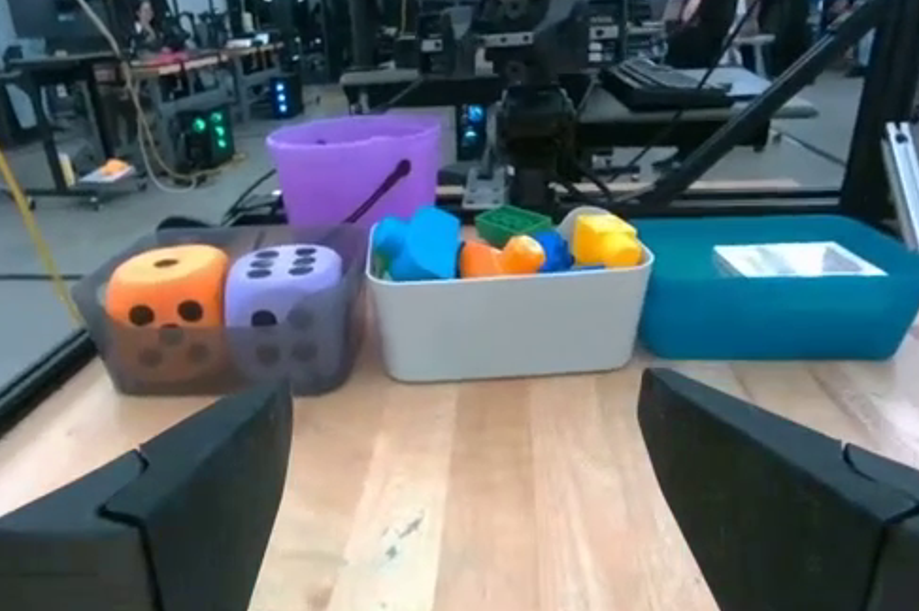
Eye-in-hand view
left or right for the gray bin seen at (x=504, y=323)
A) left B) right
B) right
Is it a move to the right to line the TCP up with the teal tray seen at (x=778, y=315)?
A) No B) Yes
B) Yes
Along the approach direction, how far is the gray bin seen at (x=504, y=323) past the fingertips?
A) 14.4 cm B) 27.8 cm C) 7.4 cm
B) 27.8 cm
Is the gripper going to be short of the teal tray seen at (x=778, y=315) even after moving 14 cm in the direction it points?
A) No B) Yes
B) Yes
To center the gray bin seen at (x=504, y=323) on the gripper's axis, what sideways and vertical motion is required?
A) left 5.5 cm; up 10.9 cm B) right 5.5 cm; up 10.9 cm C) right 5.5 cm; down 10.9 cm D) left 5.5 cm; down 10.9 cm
C) right 5.5 cm; down 10.9 cm
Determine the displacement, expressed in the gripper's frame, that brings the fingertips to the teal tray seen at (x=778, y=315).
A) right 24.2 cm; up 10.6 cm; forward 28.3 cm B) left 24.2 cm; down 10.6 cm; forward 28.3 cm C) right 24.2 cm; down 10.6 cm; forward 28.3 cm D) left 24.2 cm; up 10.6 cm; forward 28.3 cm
C) right 24.2 cm; down 10.6 cm; forward 28.3 cm
